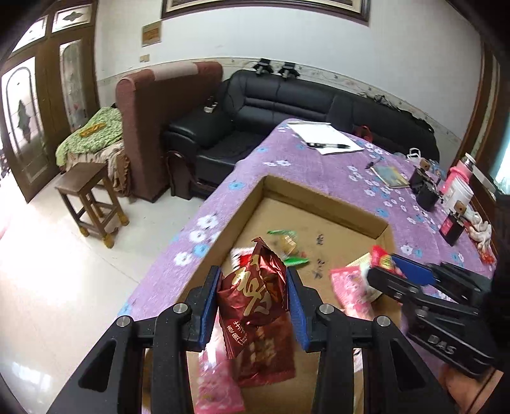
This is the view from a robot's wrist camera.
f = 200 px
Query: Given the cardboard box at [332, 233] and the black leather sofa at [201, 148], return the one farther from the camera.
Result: black leather sofa
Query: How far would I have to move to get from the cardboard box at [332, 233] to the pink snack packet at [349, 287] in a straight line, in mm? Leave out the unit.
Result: 92
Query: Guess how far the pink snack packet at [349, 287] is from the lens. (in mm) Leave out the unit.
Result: 182
